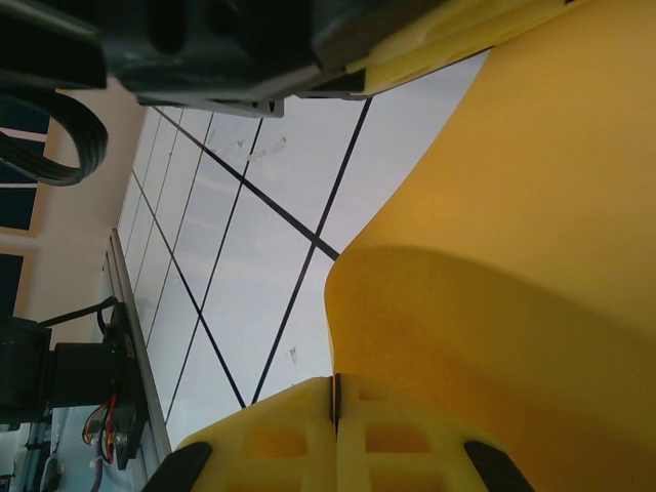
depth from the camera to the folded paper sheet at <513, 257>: 9.9 cm.
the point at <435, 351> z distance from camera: 11.0 cm.
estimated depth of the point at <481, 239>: 10.5 cm.
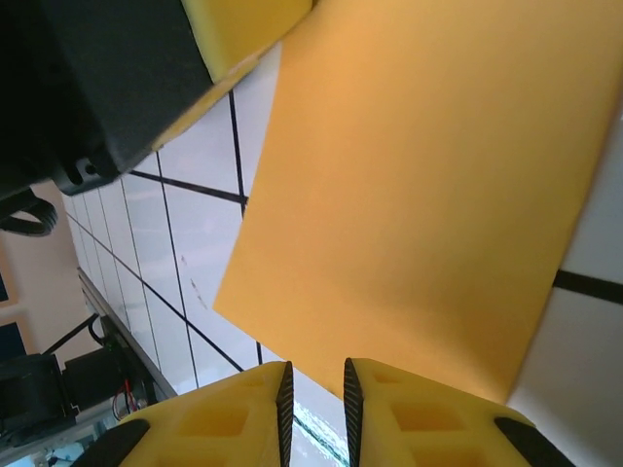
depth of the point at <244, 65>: 10.6 cm.
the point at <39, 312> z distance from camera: 68.9 cm.
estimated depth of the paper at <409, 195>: 9.9 cm.
